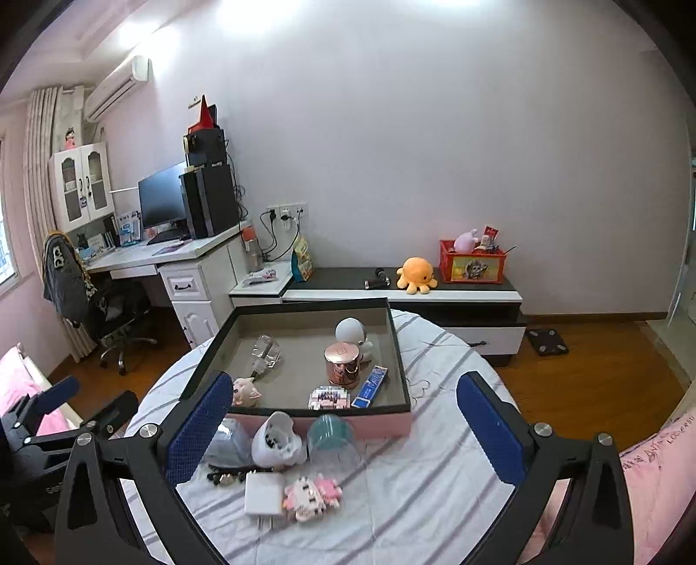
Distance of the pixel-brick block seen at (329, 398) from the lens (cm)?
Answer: Approximately 31 centimeters.
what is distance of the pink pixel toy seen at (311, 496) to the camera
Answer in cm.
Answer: I'd say 20 centimeters.
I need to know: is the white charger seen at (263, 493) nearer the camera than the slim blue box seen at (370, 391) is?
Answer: Yes
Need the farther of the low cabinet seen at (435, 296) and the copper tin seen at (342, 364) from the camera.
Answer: The low cabinet is deeper.
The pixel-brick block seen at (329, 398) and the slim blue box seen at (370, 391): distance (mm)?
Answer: About 53 millimeters apart.
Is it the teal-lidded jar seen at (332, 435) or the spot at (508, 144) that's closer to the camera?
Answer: The teal-lidded jar seen at (332, 435) is in front.
